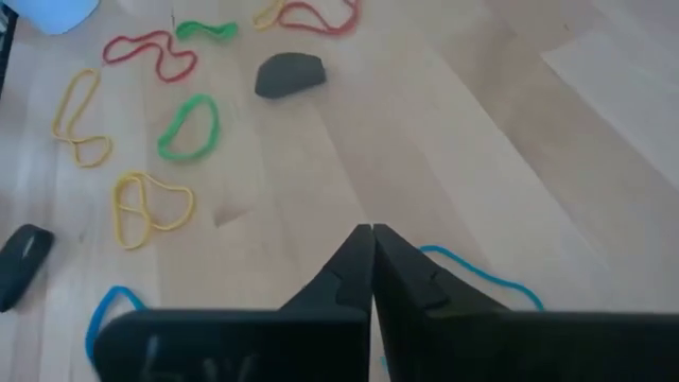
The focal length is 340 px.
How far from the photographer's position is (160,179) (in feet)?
0.863

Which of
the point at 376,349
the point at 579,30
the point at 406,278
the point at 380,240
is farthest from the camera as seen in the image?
the point at 579,30

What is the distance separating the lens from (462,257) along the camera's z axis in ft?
0.579

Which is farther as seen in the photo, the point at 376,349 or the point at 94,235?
the point at 94,235

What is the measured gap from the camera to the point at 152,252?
236 millimetres

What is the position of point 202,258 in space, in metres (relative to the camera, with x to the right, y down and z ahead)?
(-0.087, 0.044, 0.222)

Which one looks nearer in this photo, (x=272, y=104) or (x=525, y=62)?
(x=525, y=62)

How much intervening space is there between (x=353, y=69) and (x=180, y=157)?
14.8 centimetres

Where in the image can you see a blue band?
[483,270]

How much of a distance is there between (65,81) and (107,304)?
0.913ft

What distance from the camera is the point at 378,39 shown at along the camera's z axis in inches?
10.23

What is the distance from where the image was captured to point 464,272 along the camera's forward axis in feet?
0.569

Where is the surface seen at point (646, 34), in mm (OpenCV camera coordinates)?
(180, -91, 199)

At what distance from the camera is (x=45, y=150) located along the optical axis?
1.068 ft

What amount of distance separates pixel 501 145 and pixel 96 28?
0.458m

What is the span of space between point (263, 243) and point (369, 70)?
0.142 meters

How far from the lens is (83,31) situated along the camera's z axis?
0.405 m

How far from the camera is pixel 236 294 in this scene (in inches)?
8.04
